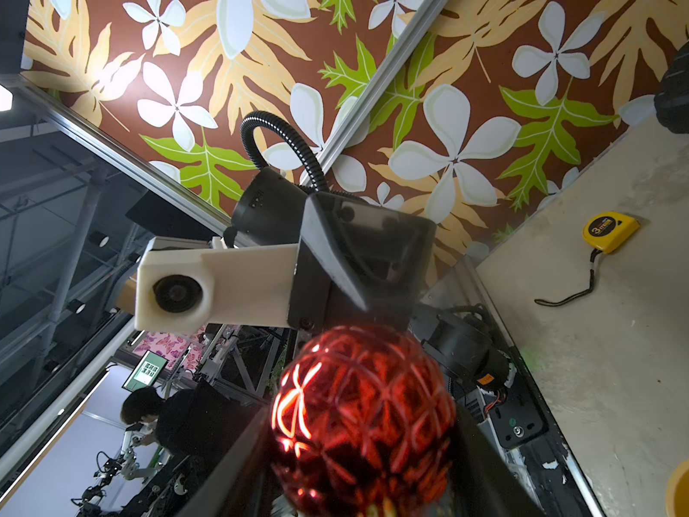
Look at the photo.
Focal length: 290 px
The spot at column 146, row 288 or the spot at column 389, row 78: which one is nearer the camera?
spot at column 146, row 288
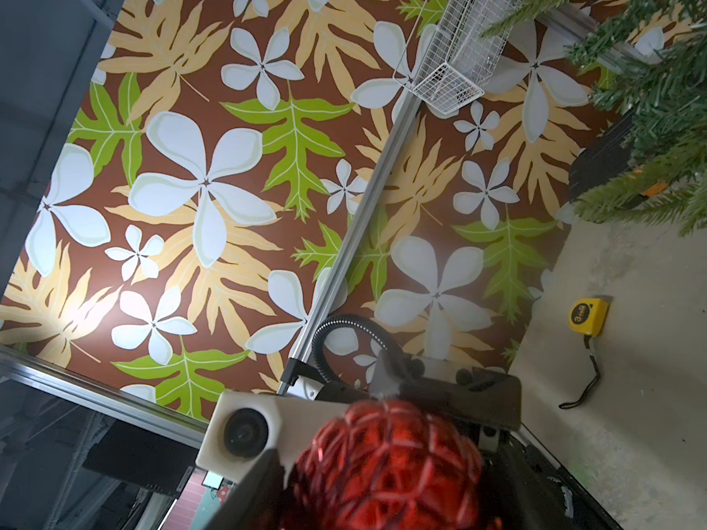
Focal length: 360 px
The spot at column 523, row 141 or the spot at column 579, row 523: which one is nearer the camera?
spot at column 579, row 523
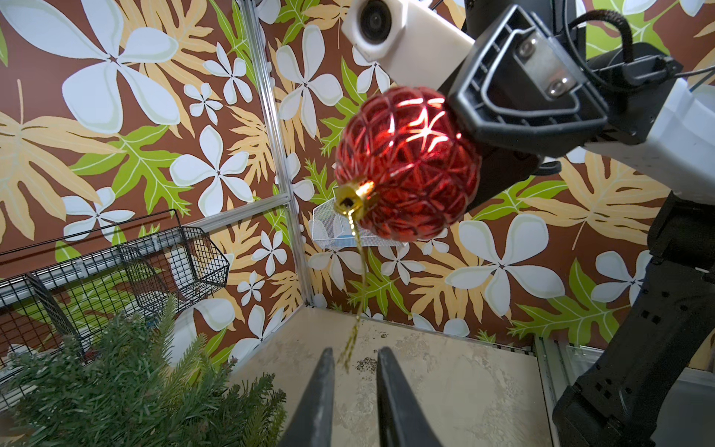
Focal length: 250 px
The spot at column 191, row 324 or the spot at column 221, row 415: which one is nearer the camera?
spot at column 221, row 415
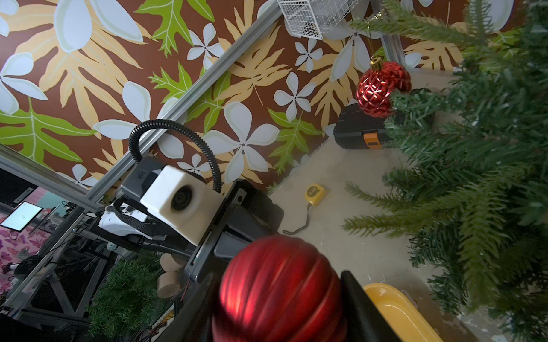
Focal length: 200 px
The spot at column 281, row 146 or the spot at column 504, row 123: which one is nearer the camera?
spot at column 504, row 123
